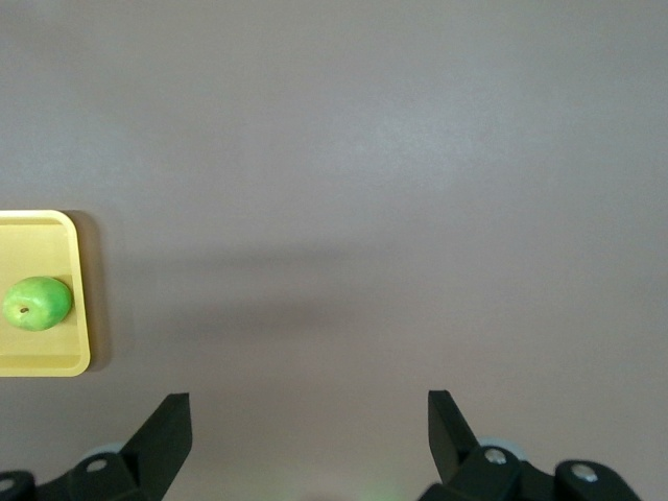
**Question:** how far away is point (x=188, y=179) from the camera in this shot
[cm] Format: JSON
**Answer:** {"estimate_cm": 60.9}

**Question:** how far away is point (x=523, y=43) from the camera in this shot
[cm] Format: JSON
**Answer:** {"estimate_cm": 56.1}

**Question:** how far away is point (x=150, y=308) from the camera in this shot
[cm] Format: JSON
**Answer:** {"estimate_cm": 64.3}

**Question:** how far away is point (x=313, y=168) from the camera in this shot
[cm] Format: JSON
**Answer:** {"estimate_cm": 60.0}

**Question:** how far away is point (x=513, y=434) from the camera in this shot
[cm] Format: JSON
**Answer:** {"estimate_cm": 65.2}

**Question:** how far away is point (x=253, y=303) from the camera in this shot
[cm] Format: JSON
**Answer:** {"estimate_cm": 63.5}

